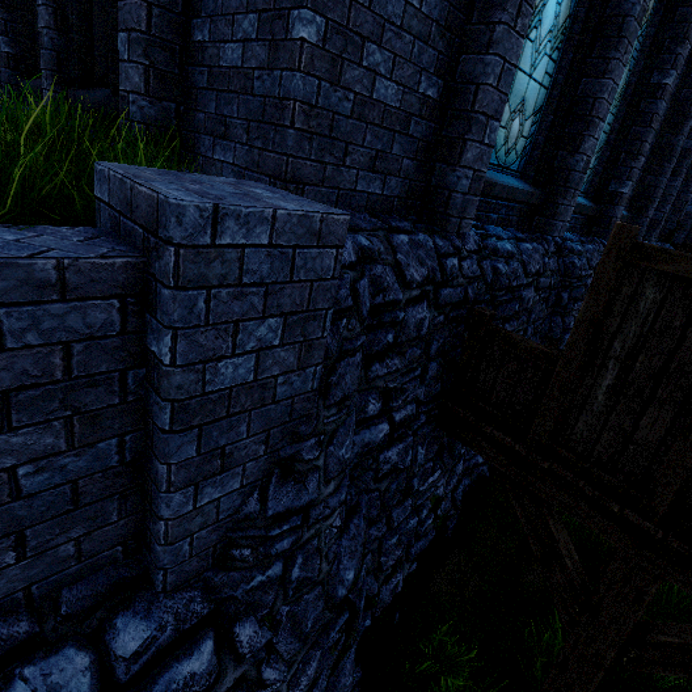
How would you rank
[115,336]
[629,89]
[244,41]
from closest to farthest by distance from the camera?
[115,336], [244,41], [629,89]

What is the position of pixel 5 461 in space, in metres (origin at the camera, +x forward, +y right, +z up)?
(1.92, -1.45, -0.49)

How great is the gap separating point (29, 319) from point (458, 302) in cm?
364

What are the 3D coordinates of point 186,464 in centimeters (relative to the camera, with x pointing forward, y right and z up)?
(227, -82, -61)

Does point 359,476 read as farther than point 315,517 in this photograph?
Yes

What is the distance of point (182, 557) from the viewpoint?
2558 millimetres

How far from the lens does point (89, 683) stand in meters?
2.26

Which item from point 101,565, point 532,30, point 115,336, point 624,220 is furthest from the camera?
point 624,220

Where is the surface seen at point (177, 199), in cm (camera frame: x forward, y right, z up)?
(167, -66, 58)

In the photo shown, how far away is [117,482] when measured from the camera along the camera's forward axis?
7.69ft

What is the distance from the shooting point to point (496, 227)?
18.8ft

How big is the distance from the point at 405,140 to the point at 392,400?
246 centimetres

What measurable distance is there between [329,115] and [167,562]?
321 centimetres

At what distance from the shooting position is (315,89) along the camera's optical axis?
3.02 m

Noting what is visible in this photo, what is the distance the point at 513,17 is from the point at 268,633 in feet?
17.2

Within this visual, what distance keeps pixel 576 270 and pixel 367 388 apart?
17.8 ft

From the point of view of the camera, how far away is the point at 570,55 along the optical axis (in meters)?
5.18

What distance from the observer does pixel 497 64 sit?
3.61m

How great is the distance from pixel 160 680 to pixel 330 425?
5.35 ft

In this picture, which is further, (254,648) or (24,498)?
(254,648)

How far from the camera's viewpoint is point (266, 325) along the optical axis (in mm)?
2230

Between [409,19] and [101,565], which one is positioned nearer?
[101,565]

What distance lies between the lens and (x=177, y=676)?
8.16 feet
